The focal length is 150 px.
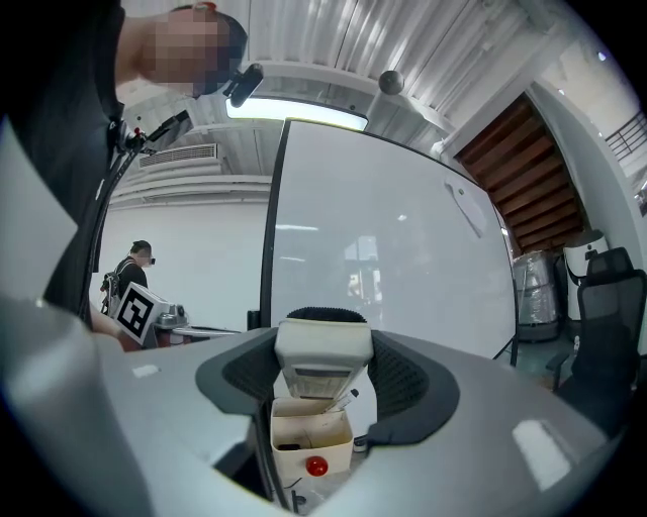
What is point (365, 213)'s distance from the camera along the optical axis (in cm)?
35.5

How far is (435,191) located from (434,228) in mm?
176

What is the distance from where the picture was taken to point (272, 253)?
0.927 feet

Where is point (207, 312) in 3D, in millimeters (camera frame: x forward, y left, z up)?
(1655, 1545, -731)

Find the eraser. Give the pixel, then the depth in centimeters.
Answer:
[321, 347], 7.2 centimeters

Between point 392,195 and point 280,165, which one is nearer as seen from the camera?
point 280,165

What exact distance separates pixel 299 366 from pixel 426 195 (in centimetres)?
57.3

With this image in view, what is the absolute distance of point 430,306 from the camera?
33.4 centimetres

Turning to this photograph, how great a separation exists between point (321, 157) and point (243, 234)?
2.042 metres

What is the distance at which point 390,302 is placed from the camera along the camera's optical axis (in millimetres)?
312

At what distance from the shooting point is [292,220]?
0.308 metres

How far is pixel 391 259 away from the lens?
1.115ft

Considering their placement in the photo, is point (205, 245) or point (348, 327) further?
point (205, 245)

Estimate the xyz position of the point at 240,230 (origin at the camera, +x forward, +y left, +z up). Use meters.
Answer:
(2.044, 1.241, 0.385)

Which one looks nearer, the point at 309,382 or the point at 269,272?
the point at 309,382

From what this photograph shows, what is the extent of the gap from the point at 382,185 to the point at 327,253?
270 millimetres

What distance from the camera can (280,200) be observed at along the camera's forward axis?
0.314 meters

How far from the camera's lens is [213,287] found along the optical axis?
1766mm
